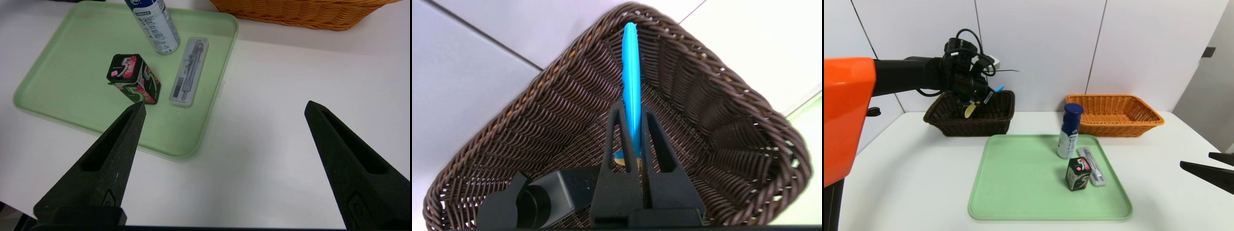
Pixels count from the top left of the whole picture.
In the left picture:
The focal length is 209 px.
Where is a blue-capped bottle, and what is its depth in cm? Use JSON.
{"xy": [156, 25], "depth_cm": 30.7}
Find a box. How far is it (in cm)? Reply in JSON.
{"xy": [133, 78], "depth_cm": 26.5}
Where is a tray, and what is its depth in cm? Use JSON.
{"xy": [64, 64], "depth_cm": 41.0}
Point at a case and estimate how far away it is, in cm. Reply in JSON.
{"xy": [189, 72], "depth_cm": 33.2}
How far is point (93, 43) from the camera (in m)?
0.417
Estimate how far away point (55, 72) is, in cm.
40.6
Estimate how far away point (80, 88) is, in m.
0.379
